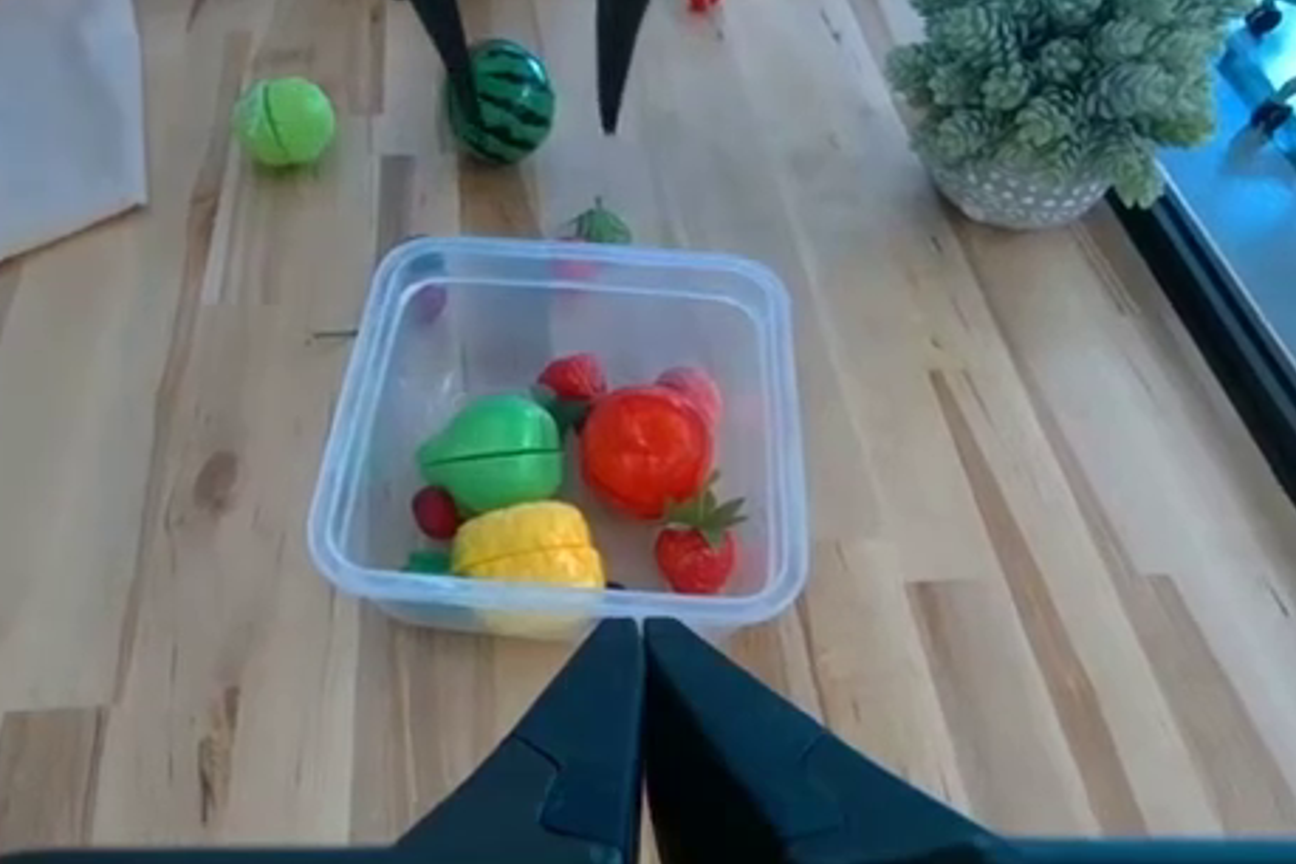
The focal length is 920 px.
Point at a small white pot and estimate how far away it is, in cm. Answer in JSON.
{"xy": [1012, 199], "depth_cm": 46.5}
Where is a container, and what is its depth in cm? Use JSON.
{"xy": [484, 303], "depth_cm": 40.3}
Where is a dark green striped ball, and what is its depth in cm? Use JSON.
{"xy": [518, 97], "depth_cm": 48.0}
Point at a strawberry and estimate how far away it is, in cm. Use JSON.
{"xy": [698, 549], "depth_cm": 36.0}
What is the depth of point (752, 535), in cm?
37.0
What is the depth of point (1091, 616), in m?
0.367
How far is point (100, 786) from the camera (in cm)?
32.6
